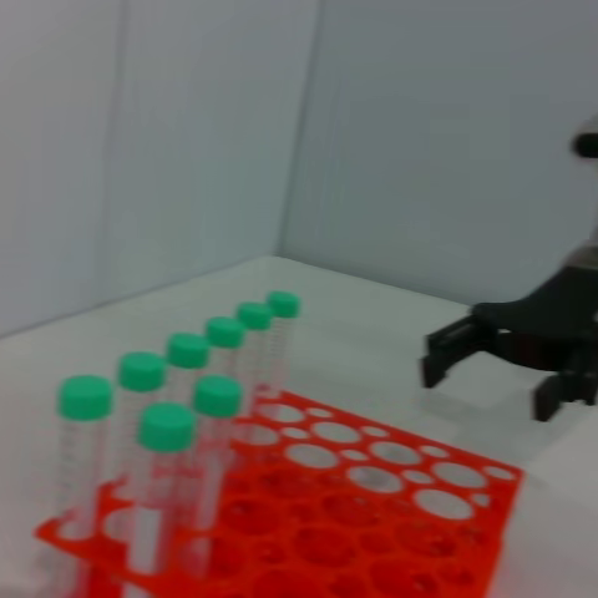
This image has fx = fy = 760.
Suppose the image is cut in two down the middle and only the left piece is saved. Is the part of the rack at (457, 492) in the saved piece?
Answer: no
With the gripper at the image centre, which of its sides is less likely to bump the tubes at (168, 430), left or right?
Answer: right
